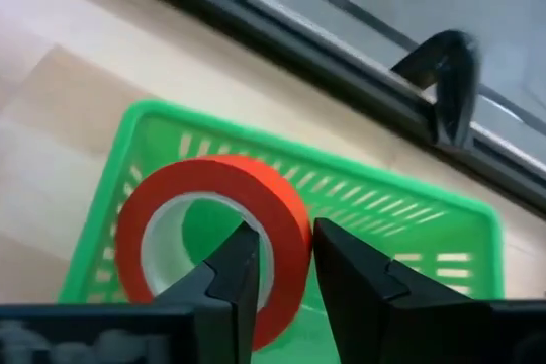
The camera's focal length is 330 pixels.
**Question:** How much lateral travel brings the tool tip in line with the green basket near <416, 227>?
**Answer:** About 6.3 cm to the right, I think.

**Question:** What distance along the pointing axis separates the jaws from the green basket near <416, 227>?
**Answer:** About 4.2 cm, forward only.

